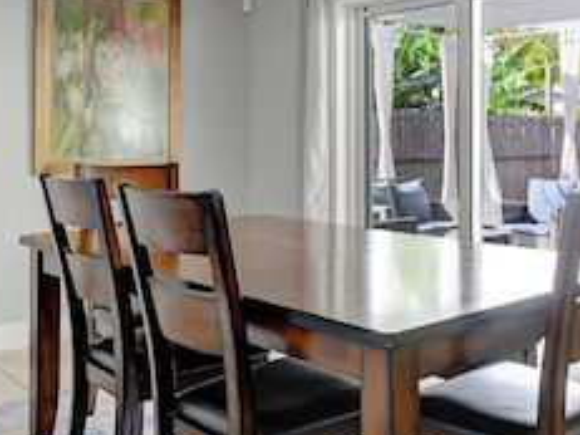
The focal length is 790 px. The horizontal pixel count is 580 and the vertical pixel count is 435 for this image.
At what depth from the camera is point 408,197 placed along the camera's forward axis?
4343 millimetres

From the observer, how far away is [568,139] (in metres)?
3.51

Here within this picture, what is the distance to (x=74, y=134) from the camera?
4546 millimetres

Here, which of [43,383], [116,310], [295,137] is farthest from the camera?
[295,137]

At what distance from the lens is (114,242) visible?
85.6 inches

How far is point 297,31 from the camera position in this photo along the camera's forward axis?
15.6ft

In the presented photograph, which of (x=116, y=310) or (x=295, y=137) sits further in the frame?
(x=295, y=137)

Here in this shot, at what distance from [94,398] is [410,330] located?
2107mm

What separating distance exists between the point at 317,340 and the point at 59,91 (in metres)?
3.26

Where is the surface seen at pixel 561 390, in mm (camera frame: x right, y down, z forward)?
(553, 347, 1589)

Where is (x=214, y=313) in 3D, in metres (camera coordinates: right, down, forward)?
(-0.15, 0.20, 1.79)

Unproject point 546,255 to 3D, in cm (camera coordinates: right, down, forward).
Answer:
(73, 10, 219)

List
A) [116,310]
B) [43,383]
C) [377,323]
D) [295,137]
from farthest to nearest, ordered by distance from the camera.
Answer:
[295,137] > [43,383] > [116,310] > [377,323]

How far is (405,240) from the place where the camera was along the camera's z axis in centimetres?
259

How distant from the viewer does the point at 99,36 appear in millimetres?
4576

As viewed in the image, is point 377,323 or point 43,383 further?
point 43,383

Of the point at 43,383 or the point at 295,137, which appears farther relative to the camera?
the point at 295,137

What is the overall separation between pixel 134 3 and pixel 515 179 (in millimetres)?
2453

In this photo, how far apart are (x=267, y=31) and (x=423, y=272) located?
11.0 feet

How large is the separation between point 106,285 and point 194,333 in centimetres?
53

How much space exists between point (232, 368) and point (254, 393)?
0.71 feet

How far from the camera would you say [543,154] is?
3653 millimetres

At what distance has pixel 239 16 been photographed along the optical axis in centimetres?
516
